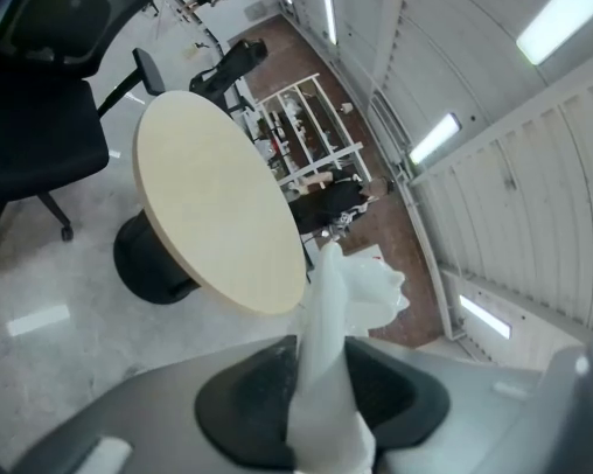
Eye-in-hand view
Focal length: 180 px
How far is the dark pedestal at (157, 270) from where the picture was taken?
31.9 inches.
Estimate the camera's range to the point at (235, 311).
48.4 inches.
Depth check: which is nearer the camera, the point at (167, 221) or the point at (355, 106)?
The point at (167, 221).
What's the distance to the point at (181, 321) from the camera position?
32.2 inches.
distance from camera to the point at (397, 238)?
124.7 inches.
